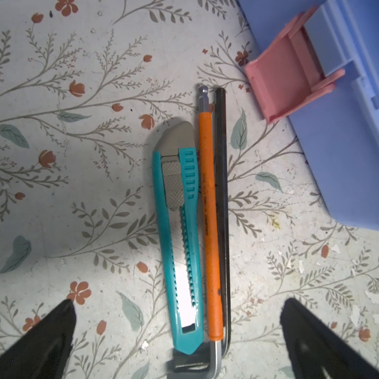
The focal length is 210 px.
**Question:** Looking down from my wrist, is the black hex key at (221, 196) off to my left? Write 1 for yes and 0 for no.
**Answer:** 0

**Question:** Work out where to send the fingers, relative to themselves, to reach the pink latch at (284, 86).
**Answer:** 0.081 meters right, 0.081 meters up, 0.111 meters forward

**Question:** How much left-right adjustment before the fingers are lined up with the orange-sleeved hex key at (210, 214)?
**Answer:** 0.026 meters right

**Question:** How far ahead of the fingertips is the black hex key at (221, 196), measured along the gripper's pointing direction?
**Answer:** 0.086 meters

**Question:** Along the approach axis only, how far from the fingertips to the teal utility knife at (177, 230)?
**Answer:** 0.077 meters

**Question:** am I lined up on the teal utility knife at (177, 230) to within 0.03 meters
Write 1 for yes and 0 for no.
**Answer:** 1

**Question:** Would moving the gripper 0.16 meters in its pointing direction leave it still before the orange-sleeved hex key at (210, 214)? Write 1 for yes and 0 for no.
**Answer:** 0

